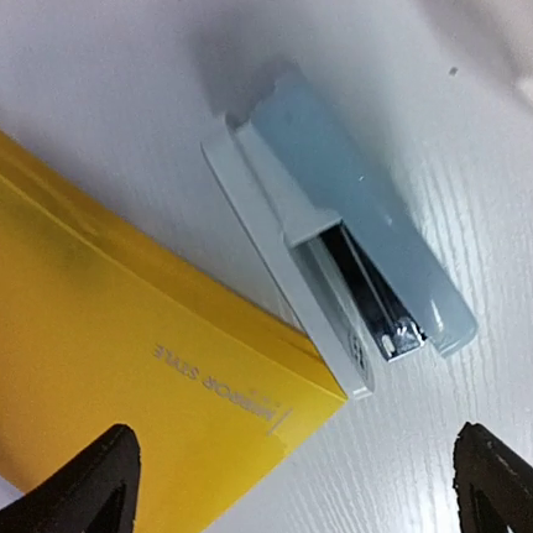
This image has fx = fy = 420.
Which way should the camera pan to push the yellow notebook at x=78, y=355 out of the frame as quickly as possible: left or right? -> right
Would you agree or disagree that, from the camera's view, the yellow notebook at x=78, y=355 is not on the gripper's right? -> agree
